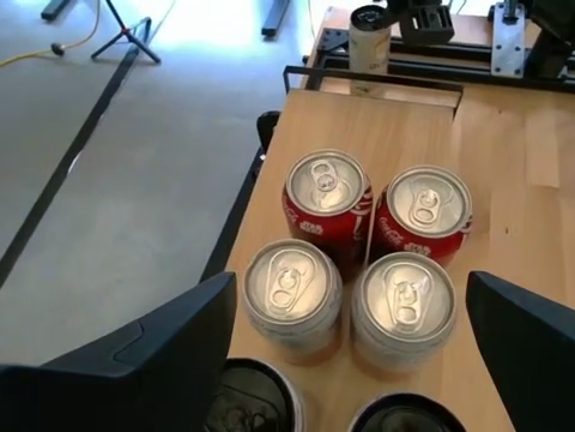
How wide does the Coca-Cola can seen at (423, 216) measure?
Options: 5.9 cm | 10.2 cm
5.9 cm

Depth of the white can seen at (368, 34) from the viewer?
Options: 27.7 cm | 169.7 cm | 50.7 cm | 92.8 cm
50.7 cm

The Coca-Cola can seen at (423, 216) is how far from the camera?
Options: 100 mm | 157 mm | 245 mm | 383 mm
245 mm

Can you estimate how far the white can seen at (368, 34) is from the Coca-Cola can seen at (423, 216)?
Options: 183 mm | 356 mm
356 mm

